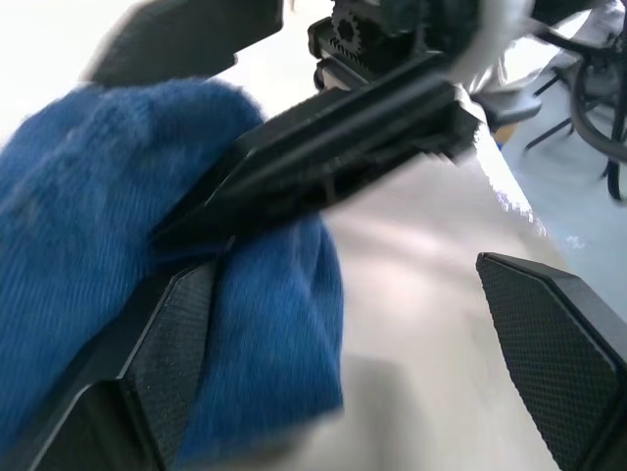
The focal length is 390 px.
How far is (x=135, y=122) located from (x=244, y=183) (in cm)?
2.4

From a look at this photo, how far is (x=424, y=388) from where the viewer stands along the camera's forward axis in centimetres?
11.2

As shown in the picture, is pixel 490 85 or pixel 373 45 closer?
pixel 373 45

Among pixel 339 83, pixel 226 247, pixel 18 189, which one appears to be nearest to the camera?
pixel 18 189

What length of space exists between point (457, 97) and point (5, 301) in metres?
0.095

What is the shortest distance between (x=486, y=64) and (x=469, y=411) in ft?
0.321

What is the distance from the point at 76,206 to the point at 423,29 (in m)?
0.087

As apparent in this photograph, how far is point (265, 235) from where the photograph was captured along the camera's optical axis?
0.292ft

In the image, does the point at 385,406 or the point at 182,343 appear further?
the point at 385,406

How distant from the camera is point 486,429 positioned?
10.8cm

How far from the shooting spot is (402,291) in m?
0.135

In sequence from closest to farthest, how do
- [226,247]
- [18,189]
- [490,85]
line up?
1. [18,189]
2. [226,247]
3. [490,85]

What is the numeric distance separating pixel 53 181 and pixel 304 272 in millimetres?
55

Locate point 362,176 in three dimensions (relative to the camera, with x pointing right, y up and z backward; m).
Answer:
(0.010, 0.013, -0.083)

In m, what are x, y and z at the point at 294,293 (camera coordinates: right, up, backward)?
(-0.005, -0.013, -0.088)

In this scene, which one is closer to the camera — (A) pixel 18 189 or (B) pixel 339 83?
(A) pixel 18 189

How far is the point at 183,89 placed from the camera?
0.263 feet

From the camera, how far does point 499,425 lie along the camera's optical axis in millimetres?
109

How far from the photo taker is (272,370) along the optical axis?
79 mm

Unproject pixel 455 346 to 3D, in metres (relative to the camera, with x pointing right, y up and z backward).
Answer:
(0.045, -0.035, -0.124)

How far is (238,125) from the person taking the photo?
86 mm

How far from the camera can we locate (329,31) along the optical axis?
0.118 metres

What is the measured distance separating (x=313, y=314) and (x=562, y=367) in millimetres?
49
